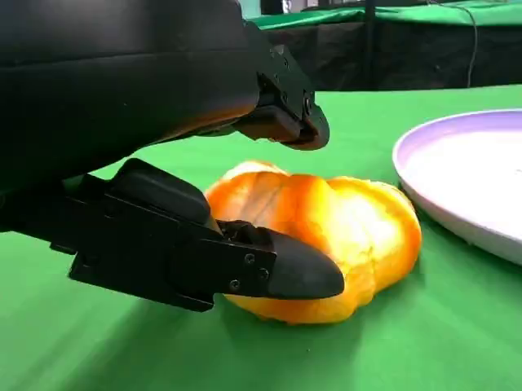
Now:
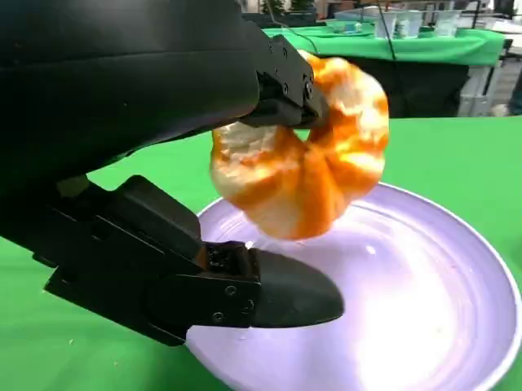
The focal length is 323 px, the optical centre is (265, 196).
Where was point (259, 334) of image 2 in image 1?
[503, 232]
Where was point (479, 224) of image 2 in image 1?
out of view
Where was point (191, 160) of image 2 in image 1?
[356, 112]
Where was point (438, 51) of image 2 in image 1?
out of view
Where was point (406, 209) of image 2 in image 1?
out of view
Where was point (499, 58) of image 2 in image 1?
out of view
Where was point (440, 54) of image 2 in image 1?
out of view
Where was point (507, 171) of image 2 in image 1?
out of view
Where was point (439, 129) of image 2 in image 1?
out of view
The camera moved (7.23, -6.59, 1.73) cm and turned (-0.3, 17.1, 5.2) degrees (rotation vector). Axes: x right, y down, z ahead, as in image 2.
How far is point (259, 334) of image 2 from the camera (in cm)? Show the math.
Match in image 1: (503, 232)
Lens distortion: small
Without the rotation = (503, 232) rotated by (0.3, -17.1, -5.2) degrees = (380, 211)
Disparity in y = 211 - 334 = -123 px
Pixels from centre = 211 - 196 = 15 px
Depth = (focal length * move down - pixels from centre * move ahead) / disparity = (323 * (-6.59) - 15 * 1.73) / (-123) = (-2128.57 - 25.95) / (-123) = -2154.52 / (-123) = 17.5 cm
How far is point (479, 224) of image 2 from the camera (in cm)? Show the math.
Match in image 1: out of view, so can't triangulate
Depth: about 25.3 cm
